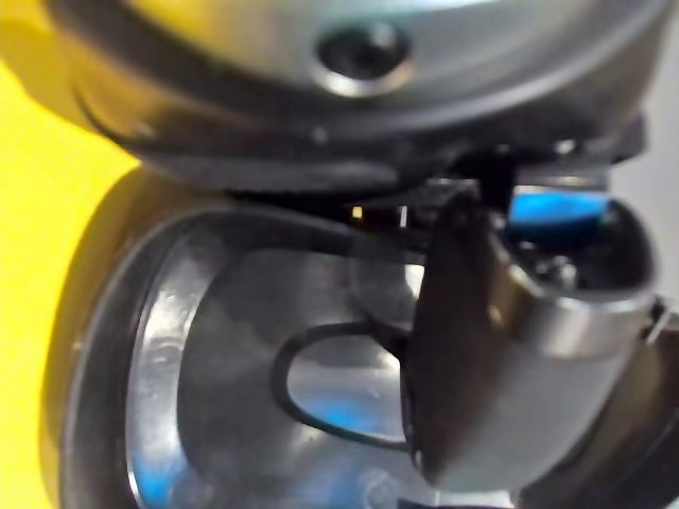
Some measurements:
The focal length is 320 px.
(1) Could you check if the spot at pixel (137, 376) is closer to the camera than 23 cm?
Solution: yes
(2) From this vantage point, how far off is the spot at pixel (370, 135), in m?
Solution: 0.048
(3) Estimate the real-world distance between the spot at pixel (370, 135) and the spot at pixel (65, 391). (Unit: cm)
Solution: 9.0
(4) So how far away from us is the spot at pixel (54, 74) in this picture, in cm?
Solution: 7.1
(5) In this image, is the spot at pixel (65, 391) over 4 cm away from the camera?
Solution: yes
